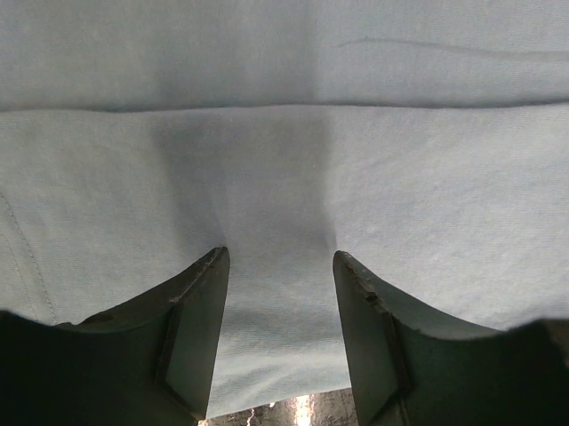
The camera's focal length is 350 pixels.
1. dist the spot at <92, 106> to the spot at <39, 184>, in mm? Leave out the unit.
36
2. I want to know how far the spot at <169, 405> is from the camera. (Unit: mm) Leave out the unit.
79
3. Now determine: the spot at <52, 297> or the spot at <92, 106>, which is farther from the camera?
spot at <52, 297>
